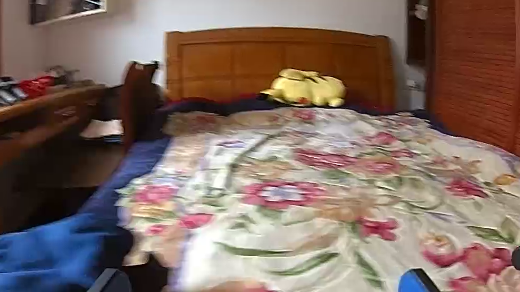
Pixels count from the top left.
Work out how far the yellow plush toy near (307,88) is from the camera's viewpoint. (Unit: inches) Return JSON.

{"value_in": 66.6}

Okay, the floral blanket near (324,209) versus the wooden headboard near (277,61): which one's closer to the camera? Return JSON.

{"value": "floral blanket"}

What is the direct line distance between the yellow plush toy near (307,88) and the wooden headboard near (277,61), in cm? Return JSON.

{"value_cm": 29.9}

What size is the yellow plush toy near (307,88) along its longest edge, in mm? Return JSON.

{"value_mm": 414}

